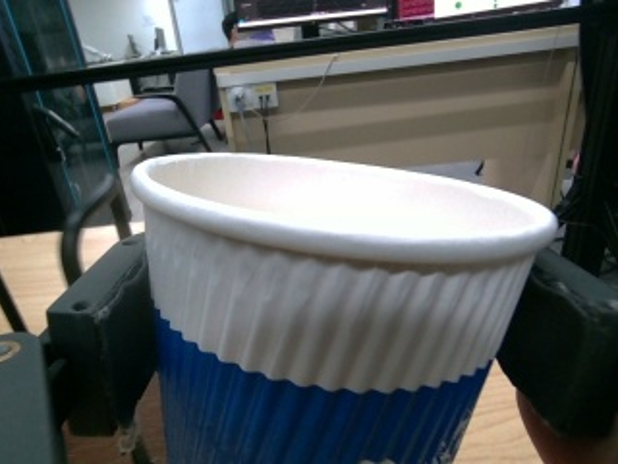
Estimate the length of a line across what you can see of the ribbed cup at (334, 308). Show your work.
True size ≈ 5.7 cm
Edge pixels: (155, 308), (514, 308)
Size in the image = 514 - 155 = 359 px
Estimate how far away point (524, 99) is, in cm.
146.8
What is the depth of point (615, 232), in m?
1.159
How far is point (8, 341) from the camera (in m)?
0.064
